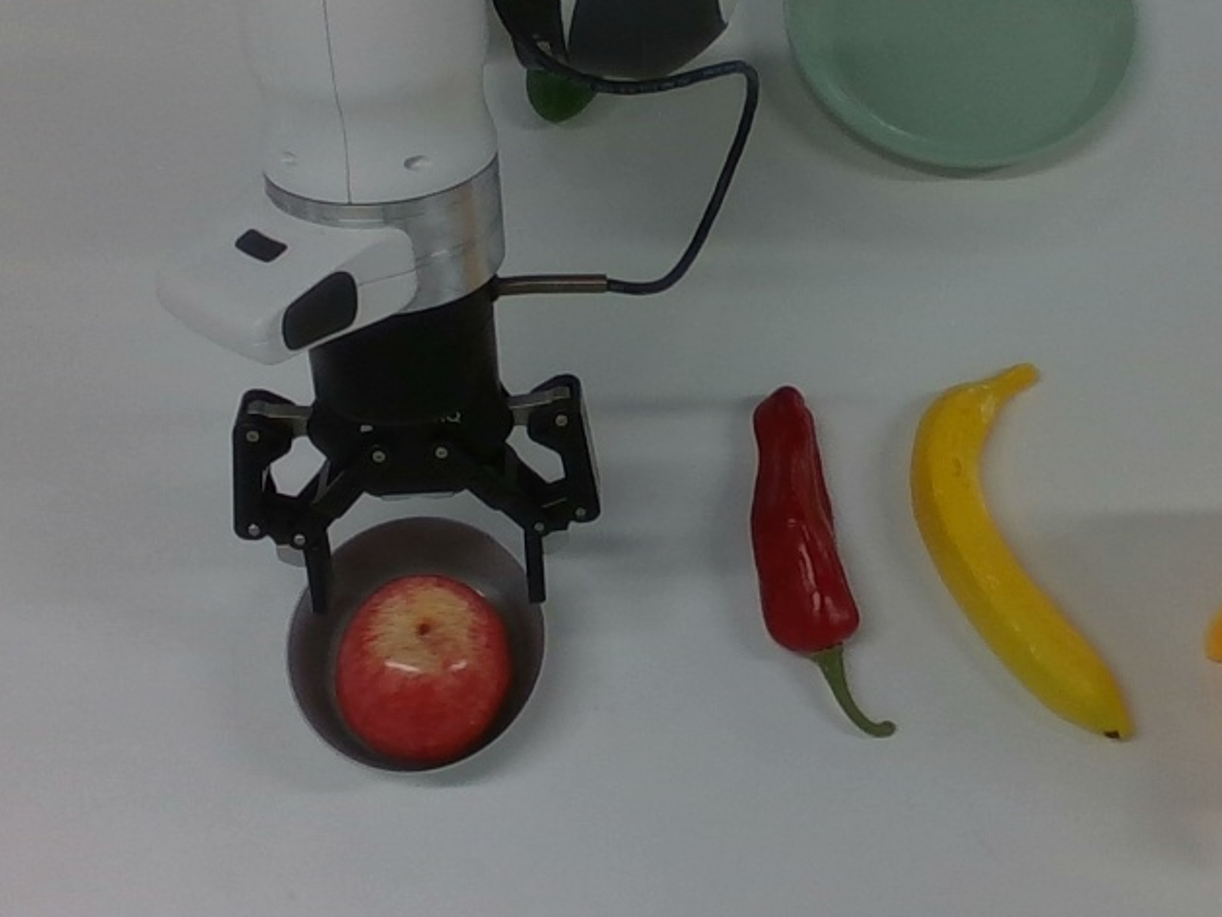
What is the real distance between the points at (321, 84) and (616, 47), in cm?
12.9
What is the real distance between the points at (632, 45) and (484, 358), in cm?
13.6
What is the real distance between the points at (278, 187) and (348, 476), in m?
0.139
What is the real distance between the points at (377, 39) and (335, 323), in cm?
10.4
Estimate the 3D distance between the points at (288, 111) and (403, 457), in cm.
16.8
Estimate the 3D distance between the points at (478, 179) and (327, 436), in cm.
13.9
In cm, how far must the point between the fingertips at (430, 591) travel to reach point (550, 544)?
6.2
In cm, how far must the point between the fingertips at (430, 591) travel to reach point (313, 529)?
6.6
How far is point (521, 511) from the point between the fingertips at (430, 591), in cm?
6.8
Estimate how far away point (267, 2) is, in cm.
58.5
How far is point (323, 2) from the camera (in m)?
0.576
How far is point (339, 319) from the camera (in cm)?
61.9
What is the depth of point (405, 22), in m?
0.584
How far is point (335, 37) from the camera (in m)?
0.581
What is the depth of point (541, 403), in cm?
71.1
